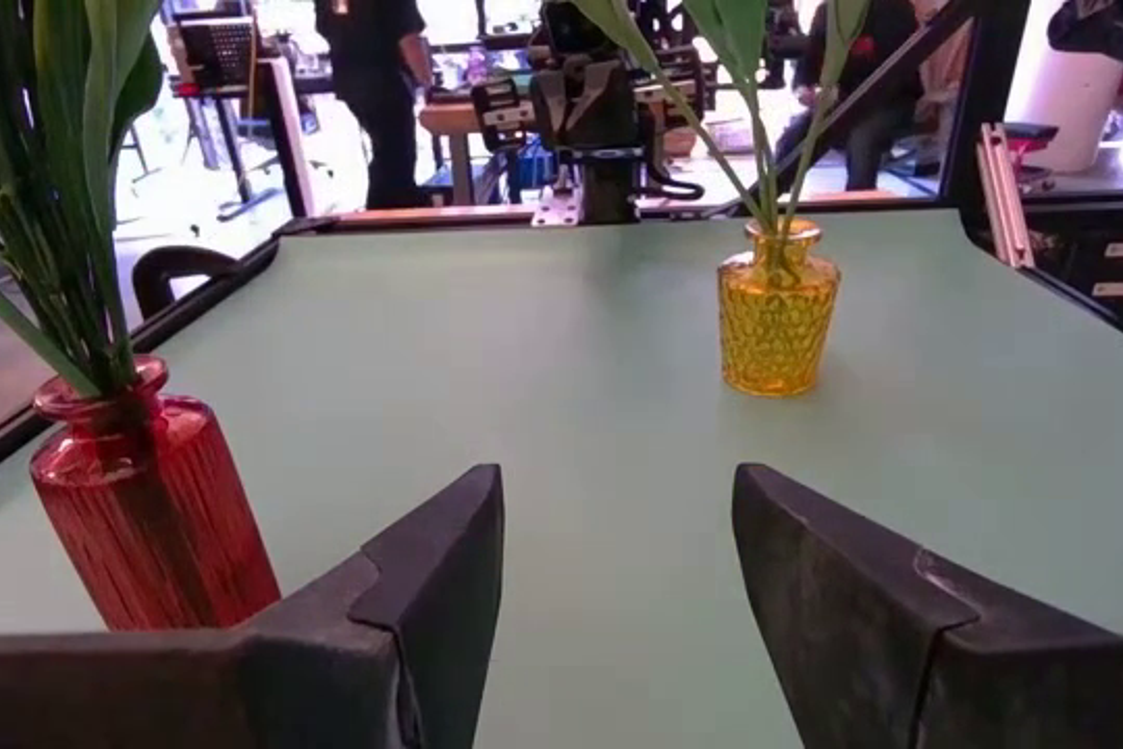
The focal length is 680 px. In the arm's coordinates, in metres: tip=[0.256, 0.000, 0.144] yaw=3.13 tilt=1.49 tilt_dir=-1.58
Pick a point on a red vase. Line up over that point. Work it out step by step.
Red vase: pixel (148, 512)
Going straight down, the gripper lands: below the picture
Gap right in the picture ≈ -0.134 m
Gap up in the picture ≈ 0.072 m
Picture right, in the arm's axes = (cos(yaw), sin(yaw)) = (cos(3.13), sin(3.13)) = (-1.000, 0.012)
Picture up, in the arm's axes = (-sin(yaw), cos(yaw)) = (-0.012, -1.000)
Move = gap right × picture right + gap up × picture up = -0.134 × (-1.000, 0.012) + 0.072 × (-0.012, -1.000) = (0.133, -0.074) m
Target = tip + move = (0.256, 0.000) + (0.133, -0.074) = (0.389, -0.074) m
Distance to move = √(0.133² + (-0.074)²) = 0.152 m
Lined up before the move (within 0.02 m)? 0.152 ≥ 0.02, so no
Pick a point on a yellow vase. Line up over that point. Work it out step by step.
Yellow vase: pixel (778, 313)
Going straight down, the gripper lands: below the picture
Gap right in the picture ≈ 0.116 m
Gap up in the picture ≈ 0.283 m
Picture right, in the arm's axes = (cos(yaw), sin(yaw)) = (cos(3.13), sin(3.13)) = (-1.000, 0.012)
Picture up, in the arm's axes = (-sin(yaw), cos(yaw)) = (-0.012, -1.000)
Move = gap right × picture right + gap up × picture up = 0.116 × (-1.000, 0.012) + 0.283 × (-0.012, -1.000) = (-0.119, -0.282) m
Target = tip + move = (0.256, 0.000) + (-0.119, -0.282) = (0.137, -0.282) m
Distance to move = √((-0.119)² + (-0.282)²) = 0.306 m
Lined up before the move (within 0.02 m)? 0.306 ≥ 0.02, so no
